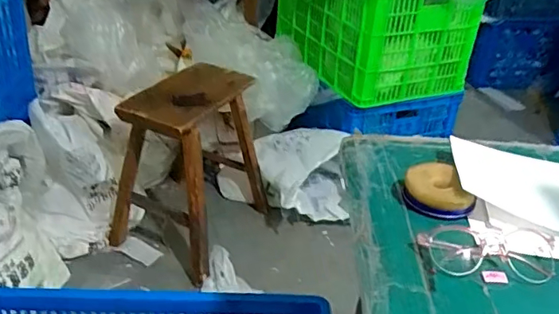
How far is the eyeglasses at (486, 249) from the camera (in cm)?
46.8
